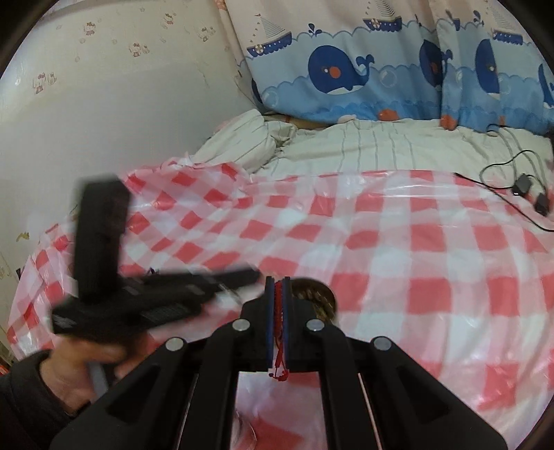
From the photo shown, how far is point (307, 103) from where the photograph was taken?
2.522 feet

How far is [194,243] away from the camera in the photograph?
0.458 m

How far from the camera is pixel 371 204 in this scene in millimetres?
392

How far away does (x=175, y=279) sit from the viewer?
0.590ft

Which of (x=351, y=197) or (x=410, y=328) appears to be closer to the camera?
(x=410, y=328)

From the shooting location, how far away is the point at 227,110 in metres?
1.045

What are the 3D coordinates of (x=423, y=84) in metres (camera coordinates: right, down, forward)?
(0.584, -0.588, 0.543)

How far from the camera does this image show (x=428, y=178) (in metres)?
0.369

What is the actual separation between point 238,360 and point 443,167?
0.584 meters

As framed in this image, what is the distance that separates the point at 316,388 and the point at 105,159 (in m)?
1.046

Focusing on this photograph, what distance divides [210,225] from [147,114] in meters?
0.740

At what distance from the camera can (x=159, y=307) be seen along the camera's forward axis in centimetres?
9.9

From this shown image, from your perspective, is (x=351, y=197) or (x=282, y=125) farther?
(x=282, y=125)

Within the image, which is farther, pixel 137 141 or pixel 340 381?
pixel 137 141

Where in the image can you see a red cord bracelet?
(278, 312)

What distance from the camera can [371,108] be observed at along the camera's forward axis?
0.721 meters

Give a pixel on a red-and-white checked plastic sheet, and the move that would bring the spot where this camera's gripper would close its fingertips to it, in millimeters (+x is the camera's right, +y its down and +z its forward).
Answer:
(433,277), offset (197, 21, 84)

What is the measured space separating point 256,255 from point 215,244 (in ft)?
0.450

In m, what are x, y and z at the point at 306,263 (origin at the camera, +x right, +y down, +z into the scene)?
(0.045, 0.049, 0.320)
